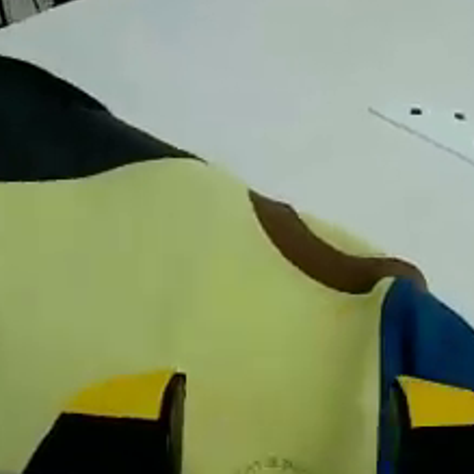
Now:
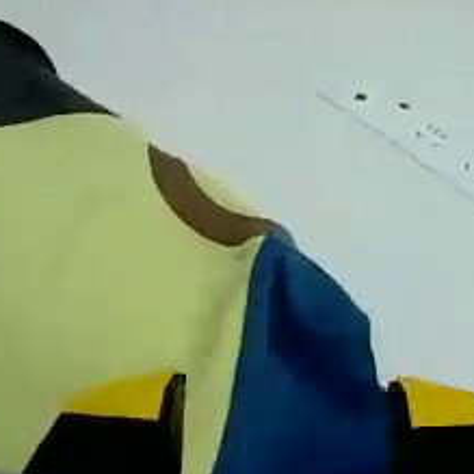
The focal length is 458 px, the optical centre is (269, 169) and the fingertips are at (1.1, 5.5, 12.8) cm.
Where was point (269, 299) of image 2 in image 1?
[400, 346]
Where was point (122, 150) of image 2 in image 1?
[219, 197]
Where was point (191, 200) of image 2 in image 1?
[306, 246]
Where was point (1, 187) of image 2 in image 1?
[72, 240]
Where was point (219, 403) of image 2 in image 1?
[368, 460]
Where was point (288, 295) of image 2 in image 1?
[418, 340]
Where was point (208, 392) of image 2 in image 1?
[354, 449]
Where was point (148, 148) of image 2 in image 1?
[249, 194]
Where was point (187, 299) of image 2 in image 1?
[313, 349]
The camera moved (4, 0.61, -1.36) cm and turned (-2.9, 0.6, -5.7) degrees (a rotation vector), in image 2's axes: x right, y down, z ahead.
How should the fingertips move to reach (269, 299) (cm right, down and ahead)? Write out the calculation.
Same point in image 1: (400, 346)
Lens distortion: large, but it mostly cancels out here
Corrected for the turn = (400, 346) rotated by (2.9, -0.6, 5.7) degrees = (376, 331)
Shift in x = 376 - 269 = 107 px
Pixels from centre = 376 - 269 = 107 px
Depth = (focal length * move right - pixels from centre * move ahead) / shift = (458 * 4 - 107 * (-1.36)) / 107 = (1832 - (-145.52)) / 107 = 1977.52 / 107 = 18.5 cm
Right of the camera = (x - centre x) * depth / focal length = (269 - 269) * 18.5 / 458 = 0.0 cm
Down from the camera = (y - centre y) * depth / focal length = (299 - 169) * 18.5 / 458 = 5.3 cm
From the fingertips = (right, down, depth) - fingertips = (0.0, 5.3, 18.5) - (1.1, 5.5, 12.8) = (-1.1, -0.2, 5.7) cm
Would closing now pinch that exact spot? no
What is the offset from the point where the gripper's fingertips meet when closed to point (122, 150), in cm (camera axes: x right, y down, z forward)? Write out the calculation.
Same point in image 1: (219, 197)
Lens distortion: too large to triangulate
Depth ≈ 26.2 cm
Right of the camera ≈ -8.8 cm
Down from the camera ≈ -1.1 cm
From the fingertips = (right, down, depth) - fingertips = (-8.8, -1.1, 26.2) - (1.1, 5.5, 12.8) = (-9.9, -6.6, 13.4) cm
Would closing now pinch that exact spot? no
